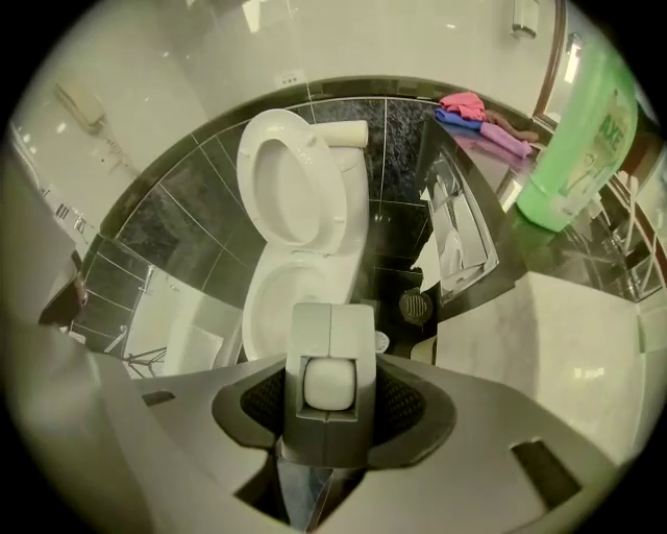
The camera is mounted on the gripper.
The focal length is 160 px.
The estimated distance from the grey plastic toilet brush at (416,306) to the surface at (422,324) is 0.110 meters.
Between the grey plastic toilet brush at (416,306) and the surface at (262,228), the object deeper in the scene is the grey plastic toilet brush at (416,306).
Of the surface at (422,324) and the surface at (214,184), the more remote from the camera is the surface at (422,324).
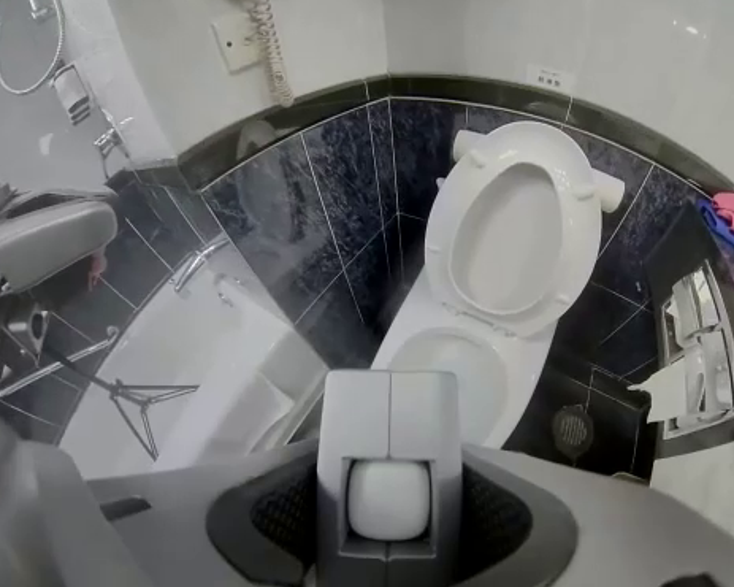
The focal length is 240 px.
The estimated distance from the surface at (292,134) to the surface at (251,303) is 0.538 meters.
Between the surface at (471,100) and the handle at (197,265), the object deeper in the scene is the handle at (197,265).
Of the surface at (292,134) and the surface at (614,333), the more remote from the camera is the surface at (614,333).
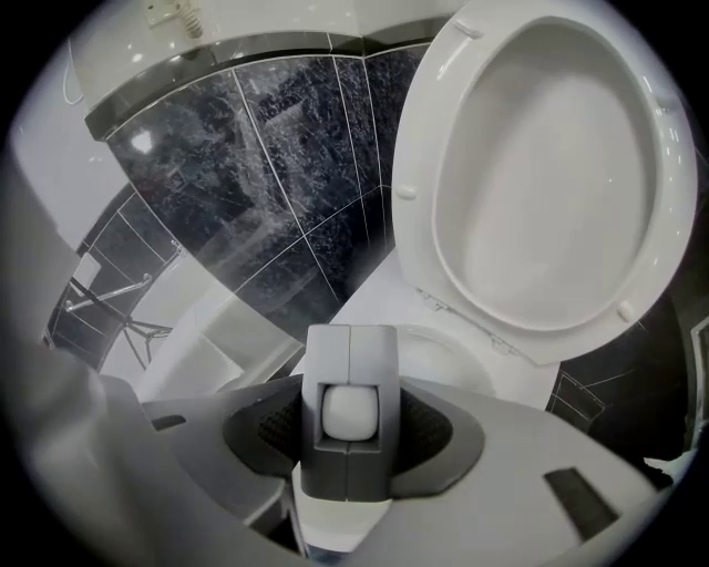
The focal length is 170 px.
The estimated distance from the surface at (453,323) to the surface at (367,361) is 0.247 meters.
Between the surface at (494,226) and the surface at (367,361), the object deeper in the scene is the surface at (494,226).
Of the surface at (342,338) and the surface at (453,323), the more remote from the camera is the surface at (453,323).
